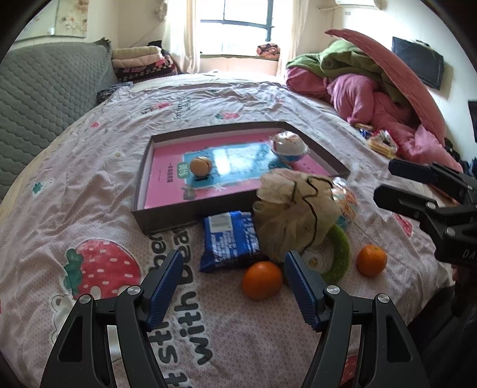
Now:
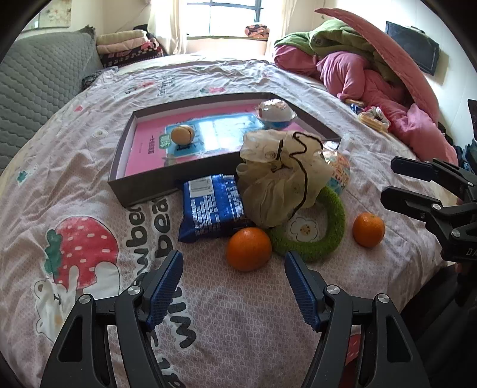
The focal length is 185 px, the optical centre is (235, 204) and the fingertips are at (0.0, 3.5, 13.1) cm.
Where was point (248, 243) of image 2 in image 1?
[261, 274]
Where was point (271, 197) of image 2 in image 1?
[284, 235]
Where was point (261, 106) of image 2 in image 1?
[275, 139]
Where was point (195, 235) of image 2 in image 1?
[214, 267]
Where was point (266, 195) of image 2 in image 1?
[280, 233]
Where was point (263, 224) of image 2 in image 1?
[276, 258]
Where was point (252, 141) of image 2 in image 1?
[268, 181]
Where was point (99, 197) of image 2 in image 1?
[120, 222]
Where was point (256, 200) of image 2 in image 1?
[270, 237]
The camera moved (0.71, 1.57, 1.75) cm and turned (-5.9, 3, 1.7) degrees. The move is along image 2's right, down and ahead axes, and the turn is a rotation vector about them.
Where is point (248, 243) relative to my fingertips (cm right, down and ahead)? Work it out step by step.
In image 1: (261, 274)
Lens distortion: too large to triangulate
Depth: about 13.9 cm
Right of the camera = (x - centre x) * depth / focal length = (248 - 235) * 13.9 / 185 = 1.0 cm
Down from the camera = (y - centre y) * depth / focal length = (243 - 204) * 13.9 / 185 = 2.9 cm
Offset = (right, down, depth) - fingertips = (1.0, 2.9, 13.9) - (0.0, 3.5, 13.1) = (1.0, -0.6, 0.8) cm
Would closing now pinch that exact spot? maybe
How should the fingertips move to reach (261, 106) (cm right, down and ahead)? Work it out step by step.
In image 1: (275, 139)
Lens distortion: too large to triangulate
Depth: about 25.6 cm
Right of the camera: about 3.9 cm
Down from the camera: about -15.2 cm
Offset = (right, down, depth) - fingertips = (3.9, -15.2, 25.6) - (0.0, 3.5, 13.1) = (3.9, -18.7, 12.5) cm
Would closing now pinch that exact spot? no
